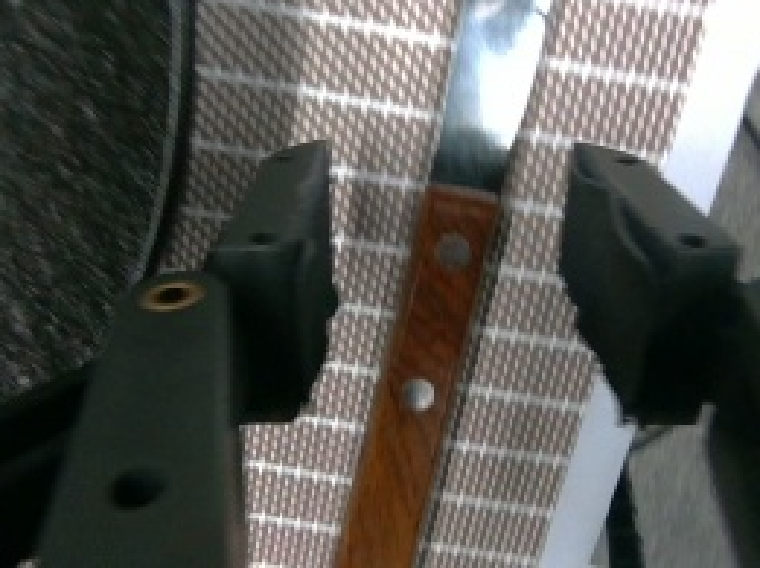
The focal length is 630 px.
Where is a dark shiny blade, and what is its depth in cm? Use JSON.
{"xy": [476, 97], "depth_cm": 11.0}
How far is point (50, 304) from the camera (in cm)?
10.4
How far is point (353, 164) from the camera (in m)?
0.113
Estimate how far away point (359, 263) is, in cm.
11.8
